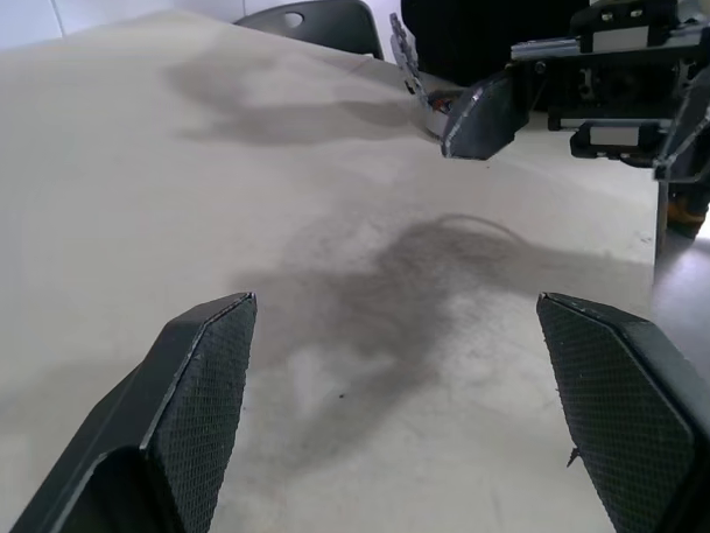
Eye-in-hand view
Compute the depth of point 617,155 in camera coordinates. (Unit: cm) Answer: 18.3 cm.
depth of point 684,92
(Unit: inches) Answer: 6.4 in.
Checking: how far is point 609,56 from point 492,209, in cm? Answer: 19.4 cm.
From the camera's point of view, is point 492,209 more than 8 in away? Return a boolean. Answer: True
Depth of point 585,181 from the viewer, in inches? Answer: 16.2 in.
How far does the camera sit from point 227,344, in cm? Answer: 8.8 cm.
